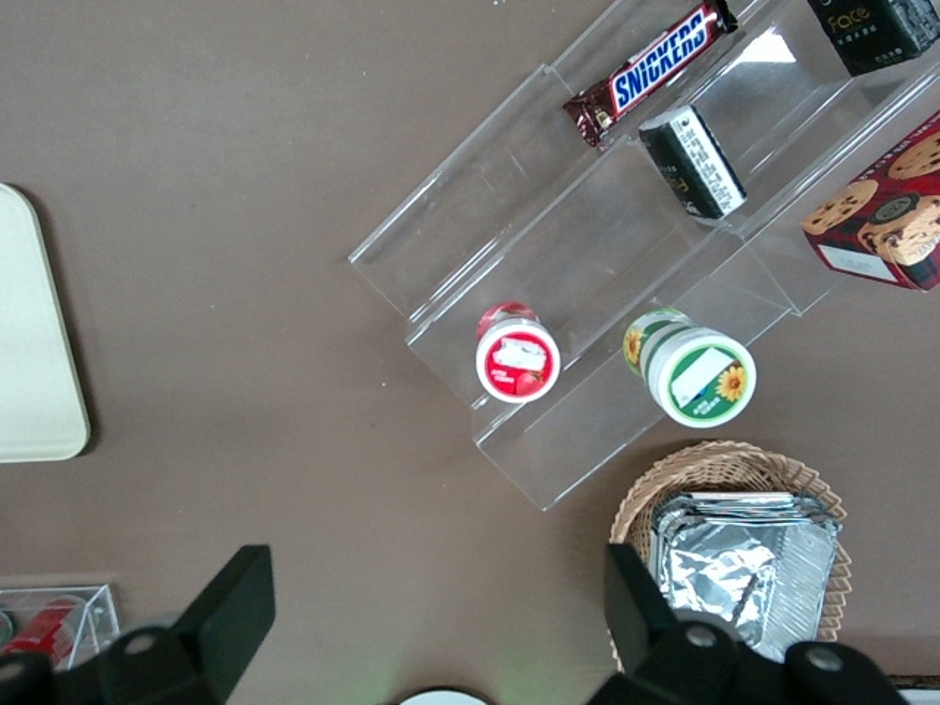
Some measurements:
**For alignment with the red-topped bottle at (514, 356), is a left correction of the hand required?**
No.

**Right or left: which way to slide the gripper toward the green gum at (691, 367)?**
Right.

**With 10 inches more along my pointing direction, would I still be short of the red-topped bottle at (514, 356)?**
No.

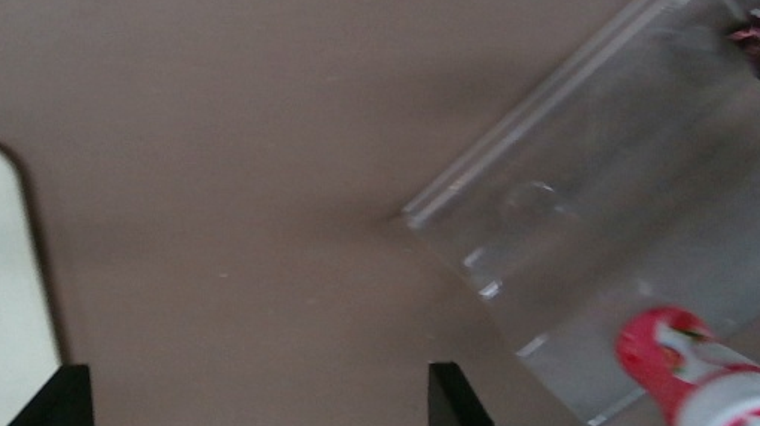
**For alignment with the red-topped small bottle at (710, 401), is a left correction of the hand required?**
No.

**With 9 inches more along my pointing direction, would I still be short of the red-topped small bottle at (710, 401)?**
No.

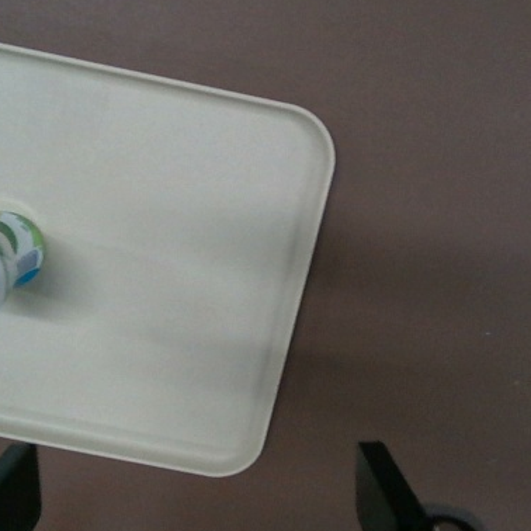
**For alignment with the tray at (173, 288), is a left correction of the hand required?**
Yes.

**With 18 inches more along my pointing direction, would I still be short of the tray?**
No.

